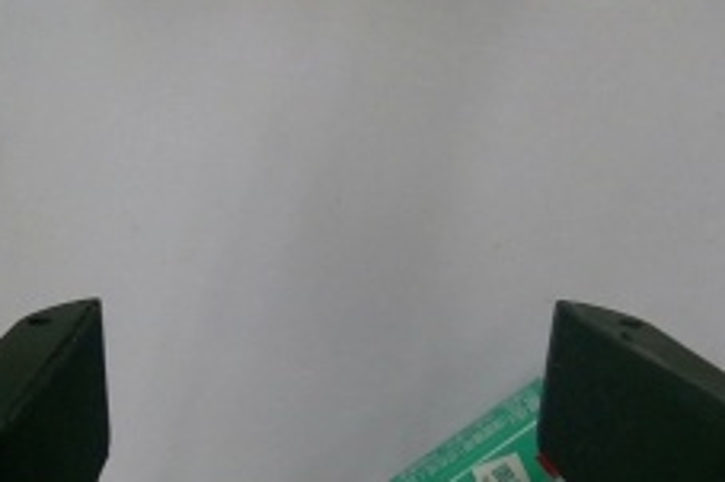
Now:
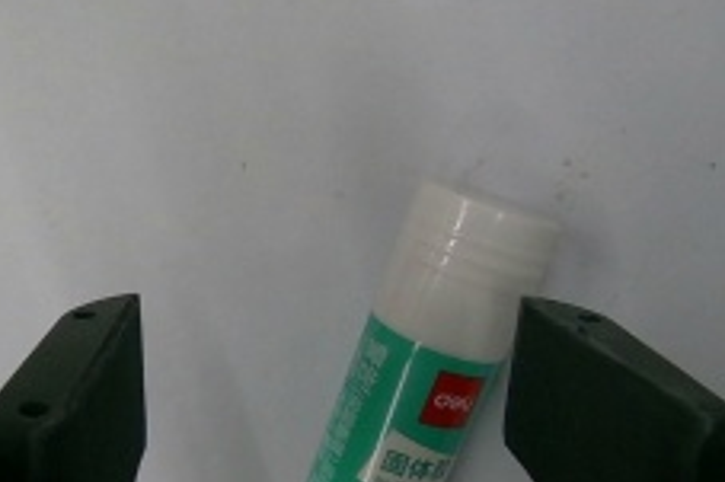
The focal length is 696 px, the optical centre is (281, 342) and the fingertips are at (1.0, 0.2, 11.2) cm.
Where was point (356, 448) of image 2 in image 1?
[479, 450]
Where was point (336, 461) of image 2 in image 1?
[462, 453]
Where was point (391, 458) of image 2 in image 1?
[503, 469]
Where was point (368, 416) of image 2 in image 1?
[498, 434]
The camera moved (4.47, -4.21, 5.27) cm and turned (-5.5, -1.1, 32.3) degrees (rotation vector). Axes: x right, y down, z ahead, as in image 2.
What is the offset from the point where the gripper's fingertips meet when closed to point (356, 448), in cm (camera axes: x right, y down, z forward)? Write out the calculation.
Match in image 1: (479, 450)
Lens distortion: small
With the camera's turn undone = (479, 450) rotated by (5.5, 1.1, -32.3) degrees = (501, 260)
Parallax in y = 260 − 448 = -188 px
Pixels from centre = 260 − 342 = -82 px
Depth = (focal length × move down − pixels from centre × move ahead) / parallax = (696 × (-4.21) − (-82) × 5.27) / (-188) = (-2930.16 − (-432.14)) / (-188) = -2498.02 / (-188) = 13.3 cm
Right of the camera = (x − centre x) × depth / focal length = (356 − 281) × 13.3 / 696 = 1.4 cm
Down from the camera = (y − centre y) × depth / focal length = (448 − 342) × 13.3 / 696 = 2.0 cm
Offset = (right, down, depth) − fingertips = (1.4, 2.0, 13.3) − (1.0, 0.2, 11.2) = (0.4, 1.8, 2.1) cm
Between the fingers? no
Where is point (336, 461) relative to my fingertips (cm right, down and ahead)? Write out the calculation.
Match in image 1: (462, 453)
Lens distortion: small
With the camera's turn undone = (462, 453) rotated by (5.5, 1.1, -32.3) degrees = (488, 272)
Parallax in y = 272 − 461 = -189 px
Pixels from centre = 272 − 342 = -70 px
Depth = (focal length × move down − pixels from centre × move ahead) / parallax = (696 × (-4.21) − (-70) × 5.27) / (-189) = (-2930.16 − (-368.9)) / (-189) = -2561.26 / (-189) = 13.6 cm
Right of the camera = (x − centre x) × depth / focal length = (336 − 281) × 13.6 / 696 = 1.1 cm
Down from the camera = (y − centre y) × depth / focal length = (461 − 342) × 13.6 / 696 = 2.3 cm
Offset = (right, down, depth) − fingertips = (1.1, 2.3, 13.6) − (1.0, 0.2, 11.2) = (0.1, 2.1, 2.4) cm
Between the fingers? no
